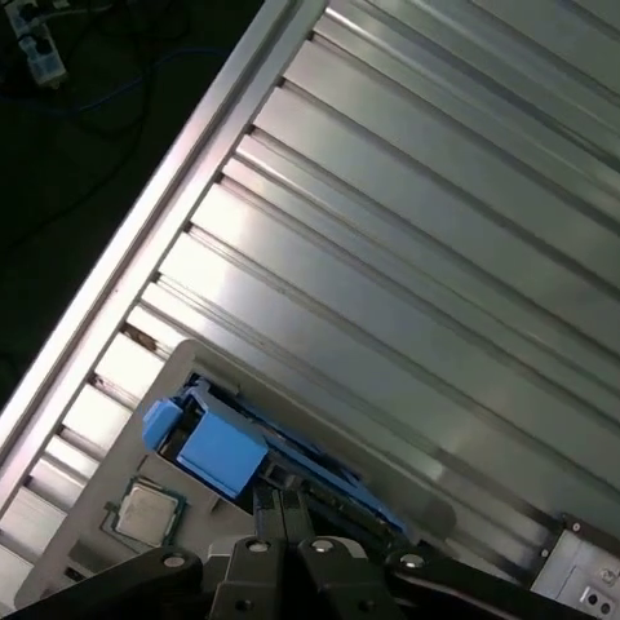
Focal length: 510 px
Query: What's the minimum gripper opening that fits around the square metal processor chip @ (x=149, y=510) (inches)?
Result: 1.4
Query: How far away from the viewer does the square metal processor chip @ (x=149, y=510) sit (inches)?
Result: 12.4
